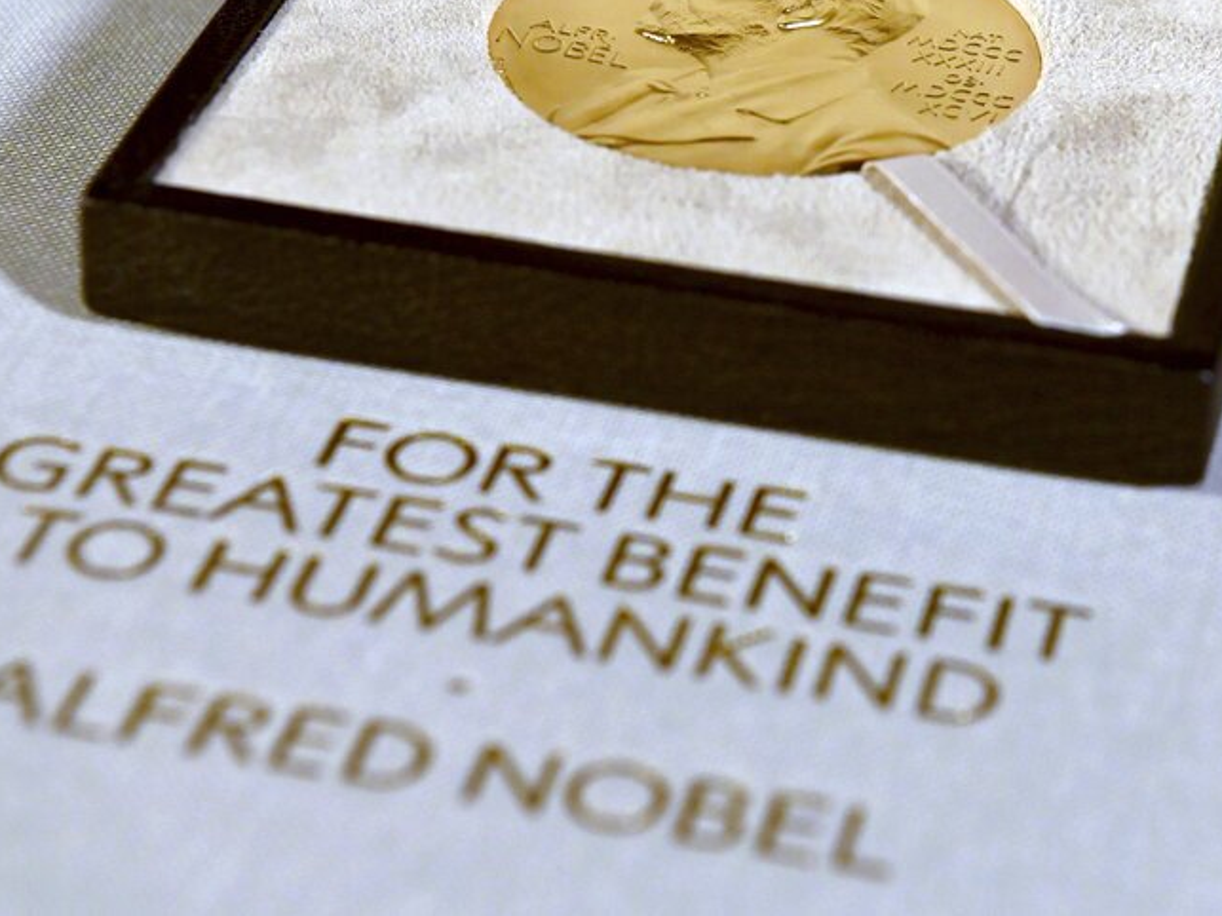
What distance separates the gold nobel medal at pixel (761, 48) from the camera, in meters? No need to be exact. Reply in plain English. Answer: The gold nobel medal at pixel (761, 48) sits 0.51 m from the camera.
